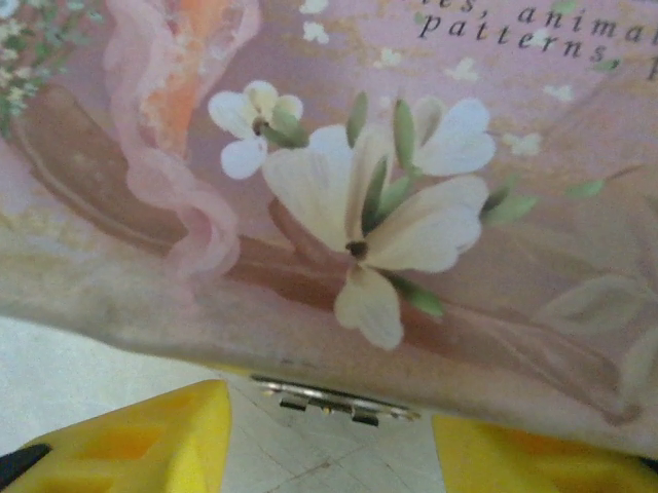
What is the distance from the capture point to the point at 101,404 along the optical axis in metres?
0.126

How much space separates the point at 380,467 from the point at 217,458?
0.060 m

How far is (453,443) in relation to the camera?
0.080 metres

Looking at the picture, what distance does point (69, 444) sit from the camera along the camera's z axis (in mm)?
64

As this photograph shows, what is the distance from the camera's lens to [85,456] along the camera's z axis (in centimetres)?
6.2

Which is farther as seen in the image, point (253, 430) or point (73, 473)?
point (253, 430)

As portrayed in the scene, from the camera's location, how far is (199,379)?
0.417 feet

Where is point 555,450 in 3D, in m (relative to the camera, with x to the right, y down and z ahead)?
(0.035, 0.030, 0.060)

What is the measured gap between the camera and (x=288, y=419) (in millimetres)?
126

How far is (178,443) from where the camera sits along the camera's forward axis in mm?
66

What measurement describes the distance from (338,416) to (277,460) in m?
0.023

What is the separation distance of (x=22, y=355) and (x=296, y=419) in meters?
0.090

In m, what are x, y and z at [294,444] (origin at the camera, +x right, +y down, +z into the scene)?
(-0.009, 0.061, 0.125)

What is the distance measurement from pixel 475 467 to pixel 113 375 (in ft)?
0.361

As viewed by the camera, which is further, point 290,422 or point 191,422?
point 290,422

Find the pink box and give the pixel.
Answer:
(360, 205)

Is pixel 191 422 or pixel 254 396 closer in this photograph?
pixel 191 422

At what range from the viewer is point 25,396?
12.6cm
